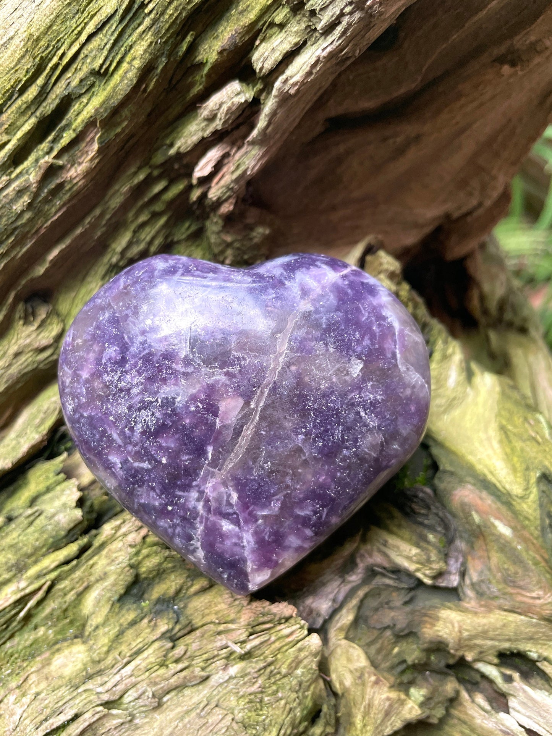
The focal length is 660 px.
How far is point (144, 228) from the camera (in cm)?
16.5
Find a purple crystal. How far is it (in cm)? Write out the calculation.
Pixel: (245, 404)
Edges: (62, 404), (428, 401)
Apparent size = sqrt((428 - 62)^2 + (404 - 401)^2) = 366 px
Physical size: about 7.4 cm
Distance = focal length * physical size / apparent size = 660 * 7.4 / 366 = 13.3 cm
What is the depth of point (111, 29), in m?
0.138
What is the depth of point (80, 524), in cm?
14.9
